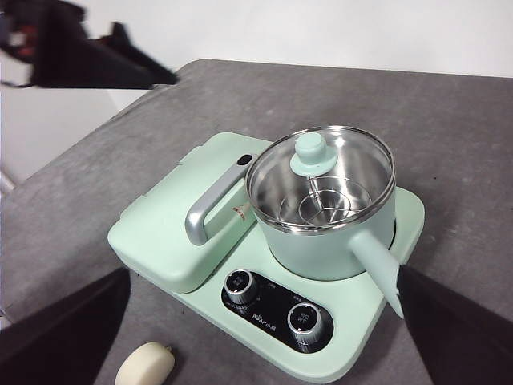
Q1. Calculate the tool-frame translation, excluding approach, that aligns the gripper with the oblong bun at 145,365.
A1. left by 0.127 metres, down by 0.244 metres

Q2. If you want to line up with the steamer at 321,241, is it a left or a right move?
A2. right

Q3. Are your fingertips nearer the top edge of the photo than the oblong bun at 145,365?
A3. yes

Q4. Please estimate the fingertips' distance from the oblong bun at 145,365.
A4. 0.336 metres

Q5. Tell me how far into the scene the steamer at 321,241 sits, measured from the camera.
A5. 0.341 metres

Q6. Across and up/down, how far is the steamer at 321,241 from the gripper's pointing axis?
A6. right by 0.054 metres, down by 0.096 metres

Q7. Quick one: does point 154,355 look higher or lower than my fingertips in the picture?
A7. lower

